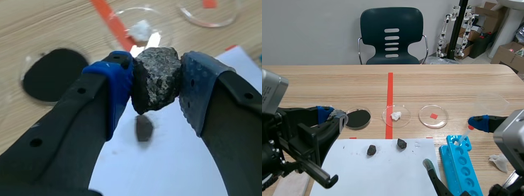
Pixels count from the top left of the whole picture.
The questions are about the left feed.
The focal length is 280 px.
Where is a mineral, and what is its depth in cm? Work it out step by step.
Pixel: (157, 72)
Edge pixels: (156, 47), (156, 110)
Size in pixels = 110 − 47 = 63 px
True size ≈ 3.3 cm
Distance = focal length × true size / size in pixels = 280 × 3.3 / 63 = 14.7 cm
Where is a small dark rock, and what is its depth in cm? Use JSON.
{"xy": [144, 129], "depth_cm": 28.0}
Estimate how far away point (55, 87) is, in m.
0.321
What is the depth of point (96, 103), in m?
0.104
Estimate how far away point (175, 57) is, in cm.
14.6
